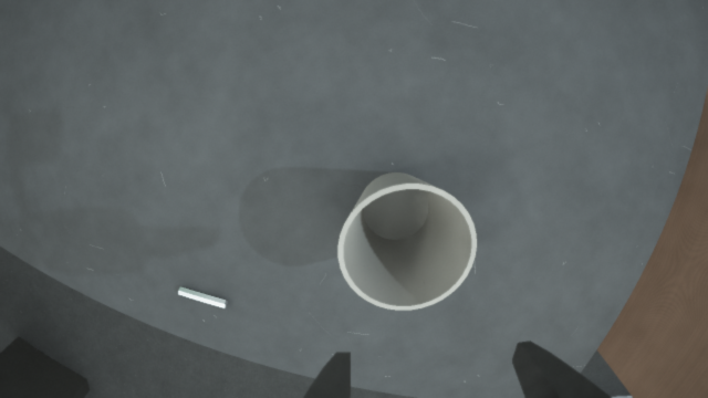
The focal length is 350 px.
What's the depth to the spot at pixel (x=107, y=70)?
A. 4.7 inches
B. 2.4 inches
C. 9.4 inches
C
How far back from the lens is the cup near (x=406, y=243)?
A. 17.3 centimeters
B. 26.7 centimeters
B
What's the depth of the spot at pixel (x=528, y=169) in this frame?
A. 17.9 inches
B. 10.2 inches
B
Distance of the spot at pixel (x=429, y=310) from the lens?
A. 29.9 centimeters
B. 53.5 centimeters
A
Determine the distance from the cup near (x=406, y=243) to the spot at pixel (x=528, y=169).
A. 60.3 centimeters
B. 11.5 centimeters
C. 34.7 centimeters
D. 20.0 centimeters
B
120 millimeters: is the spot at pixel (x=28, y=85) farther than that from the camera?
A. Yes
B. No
A
